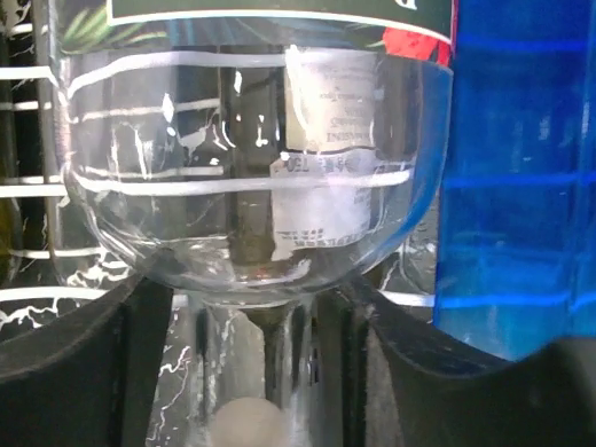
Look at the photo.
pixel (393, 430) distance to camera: 0.081m.
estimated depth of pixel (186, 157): 0.097m.
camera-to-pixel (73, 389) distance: 0.080m.
